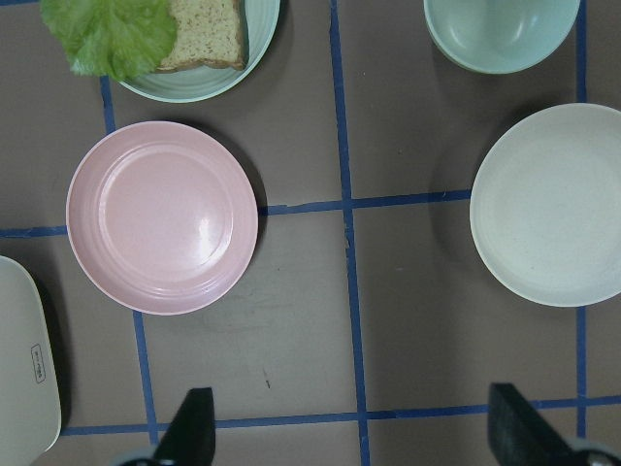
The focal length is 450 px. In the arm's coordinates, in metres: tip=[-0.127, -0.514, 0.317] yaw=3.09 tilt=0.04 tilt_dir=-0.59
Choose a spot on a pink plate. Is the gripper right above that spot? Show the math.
Pink plate: at (162, 204)
Spot straight below the gripper: (338, 260)
Offset right in the picture ≈ -0.187 m
Offset up in the picture ≈ 0.063 m
Picture right, in the arm's axes = (cos(yaw), sin(yaw)) = (cos(3.09), sin(3.09)) = (-0.999, 0.052)
Picture up, in the arm's axes = (-sin(yaw), cos(yaw)) = (-0.052, -0.999)
Move = offset right × picture right + offset up × picture up = -0.187 × (-0.999, 0.052) + 0.063 × (-0.052, -0.999) = (0.184, -0.073) m
Target = tip + move = (-0.127, -0.514) + (0.184, -0.073) = (0.057, -0.587) m
Length of the move = √(0.184² + (-0.073)²) = 0.198 m
Lined up (within 0.02 m)? 0.198 ≥ 0.02, so no
